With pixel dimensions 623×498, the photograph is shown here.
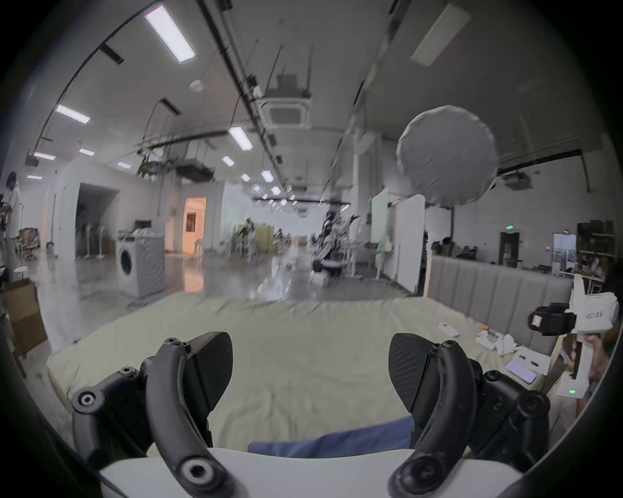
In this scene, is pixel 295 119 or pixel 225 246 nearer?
pixel 295 119

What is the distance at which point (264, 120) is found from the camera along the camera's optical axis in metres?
3.142

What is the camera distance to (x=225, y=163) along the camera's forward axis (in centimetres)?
723.6

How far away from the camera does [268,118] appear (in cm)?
306.5

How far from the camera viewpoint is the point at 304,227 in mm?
8049

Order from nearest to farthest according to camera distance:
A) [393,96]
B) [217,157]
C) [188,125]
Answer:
1. [393,96]
2. [188,125]
3. [217,157]

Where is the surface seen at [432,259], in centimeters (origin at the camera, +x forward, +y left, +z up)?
(127.6, -96.1, -7.8)

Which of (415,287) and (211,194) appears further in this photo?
(211,194)

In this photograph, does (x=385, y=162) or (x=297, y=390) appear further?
(x=385, y=162)

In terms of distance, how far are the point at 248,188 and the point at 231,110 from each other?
3.585 metres

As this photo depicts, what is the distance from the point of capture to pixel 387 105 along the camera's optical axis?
4224 millimetres

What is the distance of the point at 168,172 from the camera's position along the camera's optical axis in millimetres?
5705

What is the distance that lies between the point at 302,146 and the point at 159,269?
24.600 ft

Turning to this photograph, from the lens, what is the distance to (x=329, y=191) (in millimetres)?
8409

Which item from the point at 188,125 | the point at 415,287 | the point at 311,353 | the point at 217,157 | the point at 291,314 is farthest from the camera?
the point at 217,157

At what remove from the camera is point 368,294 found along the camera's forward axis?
3.029 meters

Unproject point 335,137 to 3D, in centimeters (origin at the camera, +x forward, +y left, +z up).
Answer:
(659.1, -95.3, 457.7)

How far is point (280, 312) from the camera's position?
3.326ft

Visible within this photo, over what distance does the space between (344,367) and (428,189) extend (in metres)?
1.477

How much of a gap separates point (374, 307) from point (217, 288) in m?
2.671

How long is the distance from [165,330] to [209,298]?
1.600ft

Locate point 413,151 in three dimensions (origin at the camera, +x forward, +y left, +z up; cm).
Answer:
(117.8, -79.4, 77.2)

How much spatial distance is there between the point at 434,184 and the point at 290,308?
1465 millimetres
